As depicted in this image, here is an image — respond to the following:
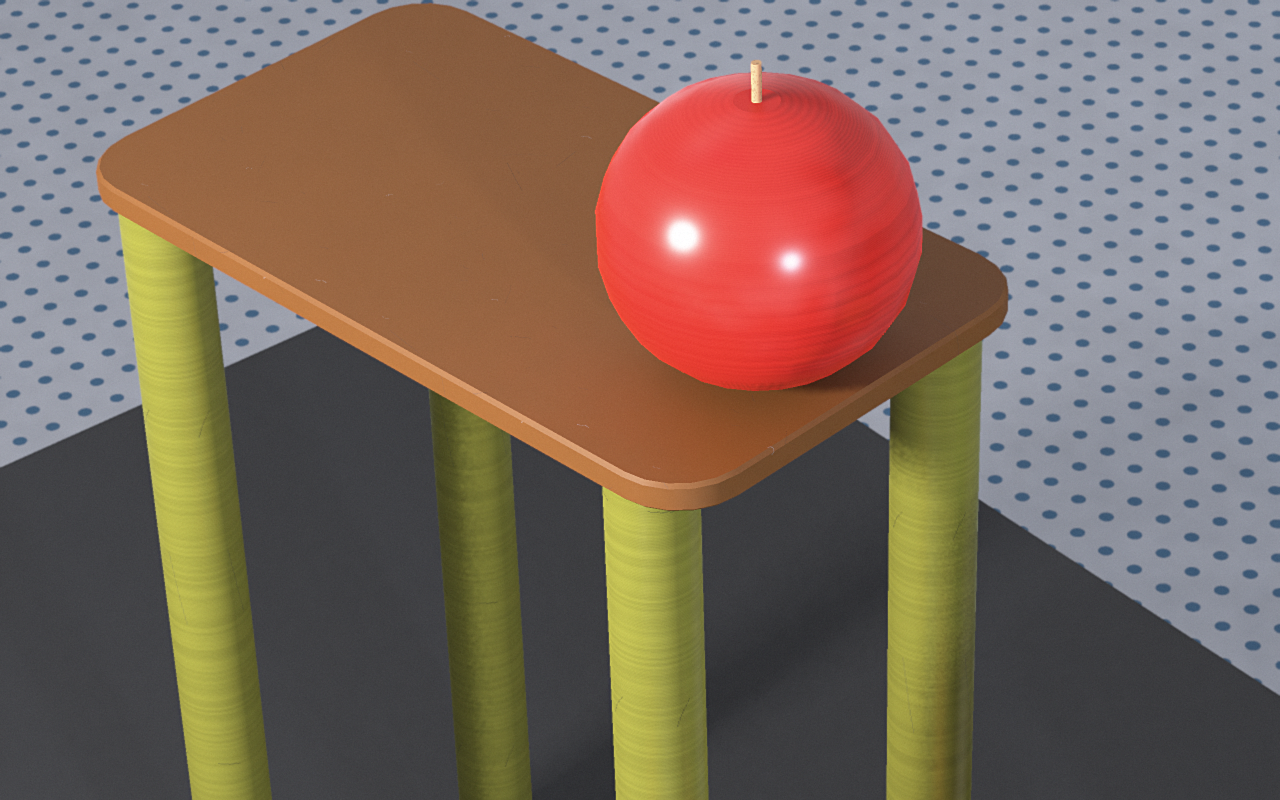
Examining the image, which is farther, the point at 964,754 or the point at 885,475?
the point at 885,475

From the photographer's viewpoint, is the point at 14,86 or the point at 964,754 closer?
the point at 964,754

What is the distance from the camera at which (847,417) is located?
3.031ft

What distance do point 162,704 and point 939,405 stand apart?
426 millimetres

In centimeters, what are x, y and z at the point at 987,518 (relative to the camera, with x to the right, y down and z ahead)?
(12.5, 4.3, 138.8)

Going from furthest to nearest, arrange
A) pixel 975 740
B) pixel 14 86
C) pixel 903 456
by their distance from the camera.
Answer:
pixel 14 86, pixel 975 740, pixel 903 456

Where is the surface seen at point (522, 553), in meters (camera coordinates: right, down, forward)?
(-0.042, 0.055, 1.379)

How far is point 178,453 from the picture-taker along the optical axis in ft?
3.46

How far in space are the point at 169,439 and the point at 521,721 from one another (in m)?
0.20

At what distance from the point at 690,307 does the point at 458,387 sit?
7.4cm

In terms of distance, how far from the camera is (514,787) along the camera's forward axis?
1.22 metres

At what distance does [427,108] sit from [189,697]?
0.628 ft

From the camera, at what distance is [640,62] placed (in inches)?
119.79

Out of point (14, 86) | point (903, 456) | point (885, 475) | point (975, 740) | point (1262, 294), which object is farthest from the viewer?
point (14, 86)

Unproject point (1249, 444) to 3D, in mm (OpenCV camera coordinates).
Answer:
(411, 30, 2594)

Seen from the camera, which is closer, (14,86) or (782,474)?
(782,474)

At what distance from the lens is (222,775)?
1120mm

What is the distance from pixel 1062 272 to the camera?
9.104ft

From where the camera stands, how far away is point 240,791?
1125mm

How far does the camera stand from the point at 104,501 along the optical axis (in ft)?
4.63

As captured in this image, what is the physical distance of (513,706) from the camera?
1.20 metres

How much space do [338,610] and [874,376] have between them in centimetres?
46.3

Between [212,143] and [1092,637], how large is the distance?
1.417ft
